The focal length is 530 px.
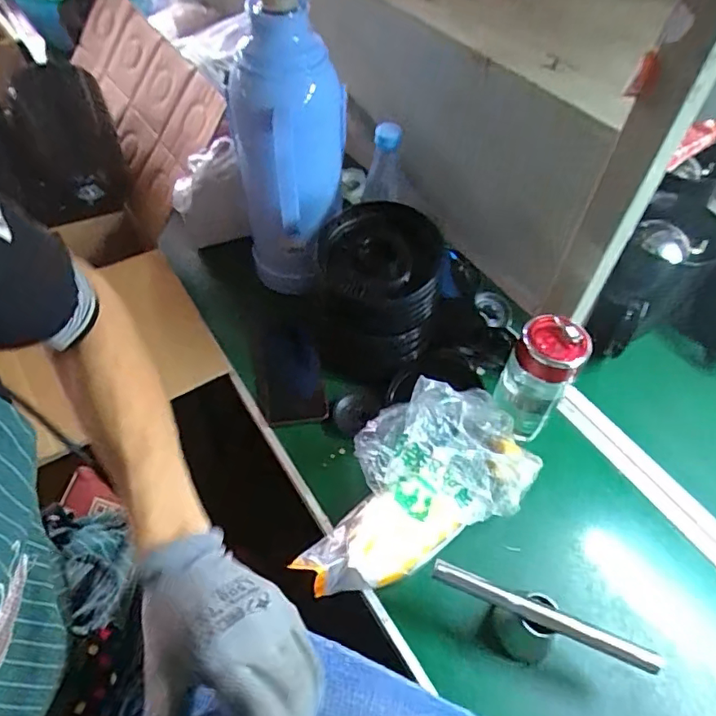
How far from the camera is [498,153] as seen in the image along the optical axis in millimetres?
682

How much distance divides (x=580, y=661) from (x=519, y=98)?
56.5 cm

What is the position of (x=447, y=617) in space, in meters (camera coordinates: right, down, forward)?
(0.088, 0.255, 0.522)

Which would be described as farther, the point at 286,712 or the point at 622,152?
the point at 622,152

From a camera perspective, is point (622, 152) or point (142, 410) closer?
point (142, 410)

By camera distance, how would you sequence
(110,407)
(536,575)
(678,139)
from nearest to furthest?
(110,407), (678,139), (536,575)

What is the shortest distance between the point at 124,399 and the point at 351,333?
0.31 metres

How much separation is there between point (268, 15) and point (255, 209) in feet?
0.73

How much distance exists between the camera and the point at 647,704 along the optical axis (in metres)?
0.49

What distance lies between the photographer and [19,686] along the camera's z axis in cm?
33.4

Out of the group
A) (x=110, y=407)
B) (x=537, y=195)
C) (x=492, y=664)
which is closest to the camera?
(x=110, y=407)

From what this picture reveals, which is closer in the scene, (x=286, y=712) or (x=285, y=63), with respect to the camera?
(x=286, y=712)

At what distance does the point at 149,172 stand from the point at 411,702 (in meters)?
0.73

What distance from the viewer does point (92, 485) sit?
62.3 cm

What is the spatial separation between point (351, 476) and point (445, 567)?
0.15 m

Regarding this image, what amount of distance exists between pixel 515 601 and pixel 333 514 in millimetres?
207

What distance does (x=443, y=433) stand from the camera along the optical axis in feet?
1.74

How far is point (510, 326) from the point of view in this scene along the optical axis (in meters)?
0.75

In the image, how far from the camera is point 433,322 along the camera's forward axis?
67.0 cm

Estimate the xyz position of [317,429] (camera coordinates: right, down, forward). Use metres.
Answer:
(-0.049, 0.086, 0.642)

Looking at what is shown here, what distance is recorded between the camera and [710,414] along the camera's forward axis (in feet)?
2.47

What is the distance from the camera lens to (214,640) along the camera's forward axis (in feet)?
1.05

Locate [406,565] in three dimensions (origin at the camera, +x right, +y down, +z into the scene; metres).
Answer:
(0.047, 0.202, 0.518)
